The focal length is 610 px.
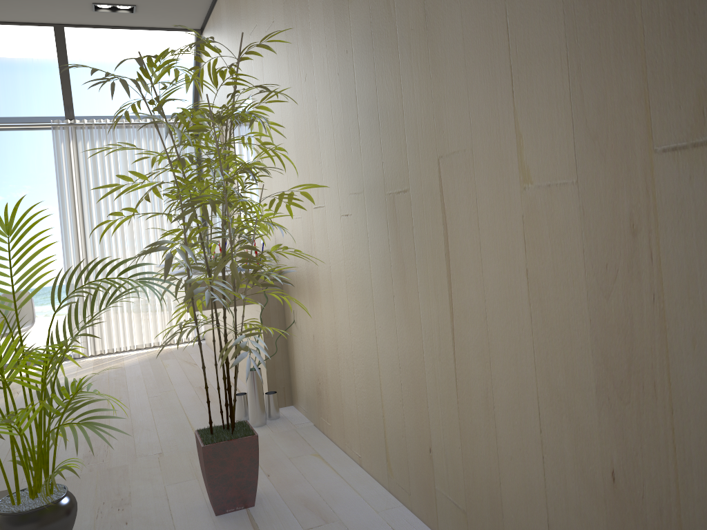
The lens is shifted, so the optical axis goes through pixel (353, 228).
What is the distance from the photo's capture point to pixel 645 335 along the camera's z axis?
1.11 m

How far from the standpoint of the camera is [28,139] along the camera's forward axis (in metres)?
14.5

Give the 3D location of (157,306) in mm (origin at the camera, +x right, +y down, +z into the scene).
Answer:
(-1798, 720, 5613)

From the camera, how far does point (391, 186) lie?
80.4 inches

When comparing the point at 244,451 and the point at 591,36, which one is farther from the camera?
the point at 244,451

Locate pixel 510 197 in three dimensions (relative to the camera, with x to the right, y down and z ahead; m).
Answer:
(0.37, -0.07, 1.45)

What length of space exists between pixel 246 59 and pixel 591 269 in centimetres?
159

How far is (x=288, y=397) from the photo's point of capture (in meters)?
3.44

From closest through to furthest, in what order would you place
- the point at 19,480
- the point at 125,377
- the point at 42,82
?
1. the point at 19,480
2. the point at 125,377
3. the point at 42,82

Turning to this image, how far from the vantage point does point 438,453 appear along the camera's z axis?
1883 mm

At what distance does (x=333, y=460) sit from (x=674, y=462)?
5.77 feet

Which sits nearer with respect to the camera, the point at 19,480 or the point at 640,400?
the point at 640,400

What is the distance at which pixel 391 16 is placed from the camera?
194 cm

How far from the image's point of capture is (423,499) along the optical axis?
2.01m

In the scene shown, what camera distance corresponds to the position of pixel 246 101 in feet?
12.8

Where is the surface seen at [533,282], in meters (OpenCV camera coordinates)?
(0.41, 0.12, 1.39)

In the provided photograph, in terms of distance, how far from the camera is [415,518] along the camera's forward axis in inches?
80.4

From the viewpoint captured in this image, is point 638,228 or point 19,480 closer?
point 638,228

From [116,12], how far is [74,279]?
7.48 ft

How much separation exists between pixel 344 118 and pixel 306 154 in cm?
51

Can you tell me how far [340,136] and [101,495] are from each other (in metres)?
1.73

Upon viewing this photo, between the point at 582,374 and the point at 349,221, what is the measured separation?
129cm

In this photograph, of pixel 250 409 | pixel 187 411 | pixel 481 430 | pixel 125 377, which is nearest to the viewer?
pixel 481 430
